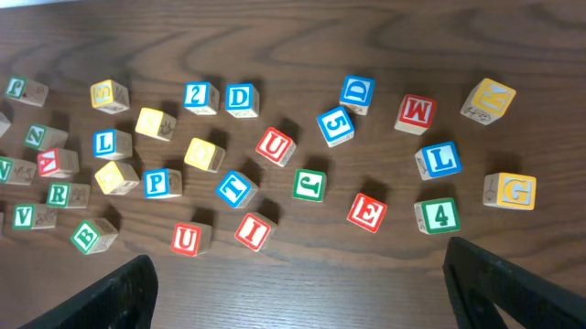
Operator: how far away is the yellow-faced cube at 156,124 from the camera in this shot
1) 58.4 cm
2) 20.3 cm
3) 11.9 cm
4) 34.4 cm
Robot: 4)
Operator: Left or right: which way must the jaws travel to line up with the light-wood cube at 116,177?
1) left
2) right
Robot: 1)
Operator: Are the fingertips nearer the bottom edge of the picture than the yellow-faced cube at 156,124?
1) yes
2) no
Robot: 1)
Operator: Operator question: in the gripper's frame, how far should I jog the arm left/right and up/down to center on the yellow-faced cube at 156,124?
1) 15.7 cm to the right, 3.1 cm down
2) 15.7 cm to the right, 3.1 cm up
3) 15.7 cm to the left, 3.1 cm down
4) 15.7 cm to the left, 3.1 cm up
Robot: 3)
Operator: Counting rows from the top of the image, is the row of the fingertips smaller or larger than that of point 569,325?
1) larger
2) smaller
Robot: 2)
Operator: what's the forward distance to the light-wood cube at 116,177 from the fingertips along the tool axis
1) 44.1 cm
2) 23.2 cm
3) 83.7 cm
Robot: 2)
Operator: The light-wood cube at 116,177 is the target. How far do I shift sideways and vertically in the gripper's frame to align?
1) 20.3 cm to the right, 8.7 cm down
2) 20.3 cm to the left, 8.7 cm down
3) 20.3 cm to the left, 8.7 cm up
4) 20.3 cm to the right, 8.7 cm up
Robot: 2)
